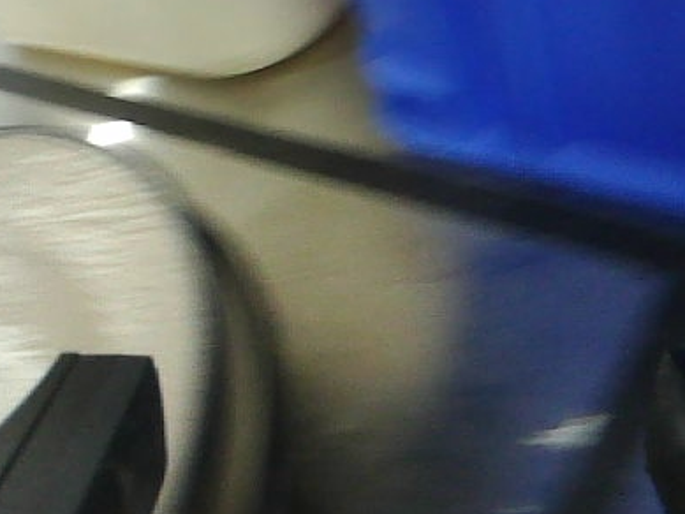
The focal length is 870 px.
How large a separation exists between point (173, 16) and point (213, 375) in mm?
207

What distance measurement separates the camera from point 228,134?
1.145ft

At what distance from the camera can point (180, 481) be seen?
0.181m

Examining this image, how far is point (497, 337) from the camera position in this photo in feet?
0.827

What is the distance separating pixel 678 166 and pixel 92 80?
29.5 cm

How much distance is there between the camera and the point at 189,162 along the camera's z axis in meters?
0.349

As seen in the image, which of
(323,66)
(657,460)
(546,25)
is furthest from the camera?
(323,66)

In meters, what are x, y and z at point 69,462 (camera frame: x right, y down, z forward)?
(-0.027, 0.020, 0.090)

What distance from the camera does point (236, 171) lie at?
334 millimetres

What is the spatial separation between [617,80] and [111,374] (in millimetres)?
157

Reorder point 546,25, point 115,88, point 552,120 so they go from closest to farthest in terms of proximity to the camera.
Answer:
point 546,25
point 552,120
point 115,88

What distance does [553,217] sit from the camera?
26.9 cm

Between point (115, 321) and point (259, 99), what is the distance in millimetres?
138

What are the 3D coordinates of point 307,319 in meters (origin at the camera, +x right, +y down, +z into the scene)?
(-0.011, 0.020, 0.279)

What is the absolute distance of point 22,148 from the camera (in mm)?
278

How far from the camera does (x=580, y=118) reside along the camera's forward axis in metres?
0.233

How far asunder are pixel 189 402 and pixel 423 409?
0.250 feet

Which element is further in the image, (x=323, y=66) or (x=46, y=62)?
(x=46, y=62)

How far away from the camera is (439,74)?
244 millimetres

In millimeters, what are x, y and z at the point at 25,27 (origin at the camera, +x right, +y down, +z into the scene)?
(-159, -116, 444)

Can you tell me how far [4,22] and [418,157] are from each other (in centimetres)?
26.5

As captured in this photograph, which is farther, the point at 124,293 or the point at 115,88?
the point at 115,88
